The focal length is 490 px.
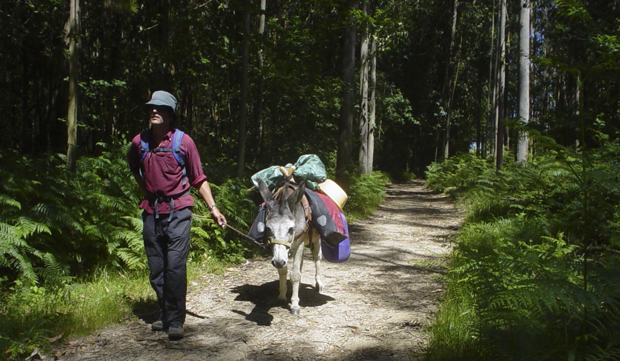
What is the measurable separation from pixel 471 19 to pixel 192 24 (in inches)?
1134

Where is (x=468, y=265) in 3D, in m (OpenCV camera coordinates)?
(2.04, 1.10, 6.35)

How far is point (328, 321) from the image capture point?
5566 millimetres

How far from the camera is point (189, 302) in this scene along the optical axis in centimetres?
634

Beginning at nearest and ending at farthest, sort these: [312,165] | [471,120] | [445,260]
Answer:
1. [312,165]
2. [445,260]
3. [471,120]

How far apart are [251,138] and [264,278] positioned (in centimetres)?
1753

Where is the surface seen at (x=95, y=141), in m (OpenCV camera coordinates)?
(-7.25, -1.31, 16.64)

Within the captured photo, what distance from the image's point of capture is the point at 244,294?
22.2 ft

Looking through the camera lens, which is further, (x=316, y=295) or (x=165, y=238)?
(x=316, y=295)

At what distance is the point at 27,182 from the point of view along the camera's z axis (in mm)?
6590

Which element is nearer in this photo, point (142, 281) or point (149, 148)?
point (149, 148)

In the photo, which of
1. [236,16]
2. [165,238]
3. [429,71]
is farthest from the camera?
[429,71]

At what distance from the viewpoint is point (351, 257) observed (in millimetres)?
9242

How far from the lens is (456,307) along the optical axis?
211 inches

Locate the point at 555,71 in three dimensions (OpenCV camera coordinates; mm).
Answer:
(26903, -11897, 53938)

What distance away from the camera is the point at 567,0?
14.0ft

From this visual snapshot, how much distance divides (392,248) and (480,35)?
32071mm

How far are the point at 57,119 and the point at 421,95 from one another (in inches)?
1149

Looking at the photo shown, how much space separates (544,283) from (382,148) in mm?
46421

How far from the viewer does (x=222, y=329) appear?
5.30 metres

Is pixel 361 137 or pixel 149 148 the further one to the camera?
pixel 361 137

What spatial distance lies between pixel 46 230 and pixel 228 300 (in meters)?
2.36

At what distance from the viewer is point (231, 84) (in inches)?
765
